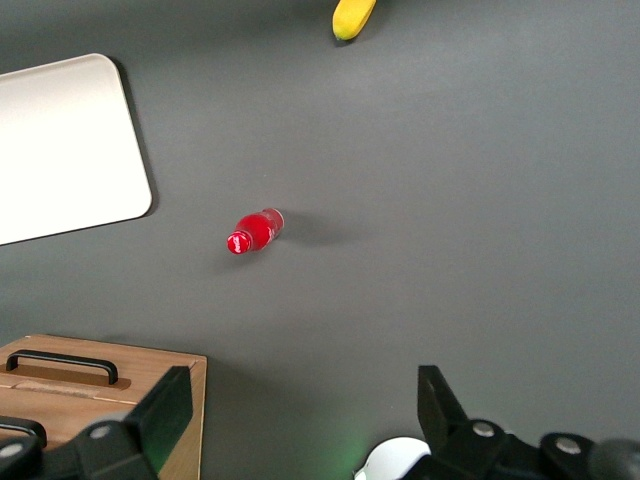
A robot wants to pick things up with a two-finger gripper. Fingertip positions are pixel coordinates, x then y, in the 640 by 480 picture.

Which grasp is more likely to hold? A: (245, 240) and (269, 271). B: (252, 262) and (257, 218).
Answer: B

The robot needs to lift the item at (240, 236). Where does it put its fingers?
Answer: [[236, 222], [260, 253]]

